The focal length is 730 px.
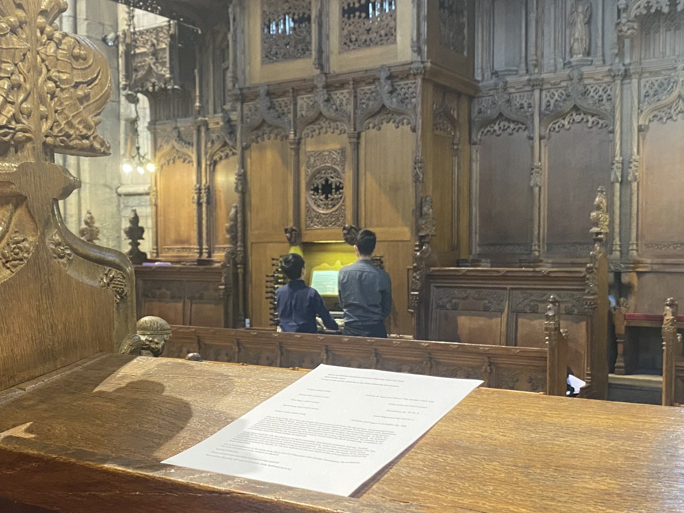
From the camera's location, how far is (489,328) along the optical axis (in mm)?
7138

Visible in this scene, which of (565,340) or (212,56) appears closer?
(565,340)

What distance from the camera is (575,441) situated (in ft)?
4.20

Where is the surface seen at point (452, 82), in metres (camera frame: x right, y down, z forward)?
(1.35, -2.13, 9.12)

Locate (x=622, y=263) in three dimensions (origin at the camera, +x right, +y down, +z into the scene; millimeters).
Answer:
(3307, 90, 8694)

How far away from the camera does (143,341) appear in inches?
83.1

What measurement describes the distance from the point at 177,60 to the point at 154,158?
5.31ft

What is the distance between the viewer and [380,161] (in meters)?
8.96

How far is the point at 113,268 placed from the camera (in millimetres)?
2045

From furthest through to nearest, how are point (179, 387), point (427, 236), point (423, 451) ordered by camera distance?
1. point (427, 236)
2. point (179, 387)
3. point (423, 451)

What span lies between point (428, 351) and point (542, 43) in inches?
228

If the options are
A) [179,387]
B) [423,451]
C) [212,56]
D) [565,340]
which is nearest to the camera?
[423,451]

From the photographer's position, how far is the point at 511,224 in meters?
9.44

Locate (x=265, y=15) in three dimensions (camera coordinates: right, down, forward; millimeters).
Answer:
(-1014, -3142, 9718)

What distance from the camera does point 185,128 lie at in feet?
38.4

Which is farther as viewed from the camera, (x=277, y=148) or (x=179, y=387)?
(x=277, y=148)

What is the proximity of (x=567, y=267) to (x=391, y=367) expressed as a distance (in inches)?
178

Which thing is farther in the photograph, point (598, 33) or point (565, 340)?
point (598, 33)

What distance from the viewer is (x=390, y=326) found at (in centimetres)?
842

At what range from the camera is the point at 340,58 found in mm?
9200

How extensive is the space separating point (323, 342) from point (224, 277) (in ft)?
13.1

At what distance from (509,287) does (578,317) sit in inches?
28.3

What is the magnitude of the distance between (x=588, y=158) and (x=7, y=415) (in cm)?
852
